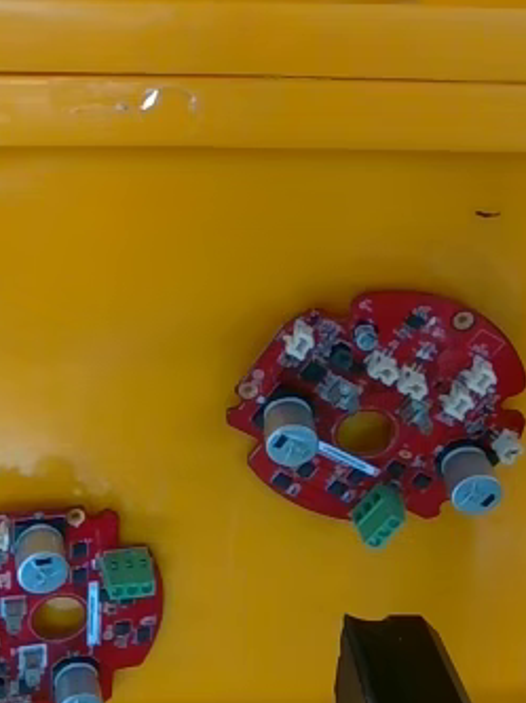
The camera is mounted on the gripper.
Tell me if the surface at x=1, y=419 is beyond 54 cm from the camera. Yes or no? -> No
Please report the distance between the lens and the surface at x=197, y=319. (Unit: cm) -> 26.2
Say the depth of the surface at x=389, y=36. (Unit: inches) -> 6.8
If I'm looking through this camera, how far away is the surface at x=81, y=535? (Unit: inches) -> 11.0
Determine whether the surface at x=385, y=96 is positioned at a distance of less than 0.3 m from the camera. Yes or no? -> Yes
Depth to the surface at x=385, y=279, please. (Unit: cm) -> 26.7
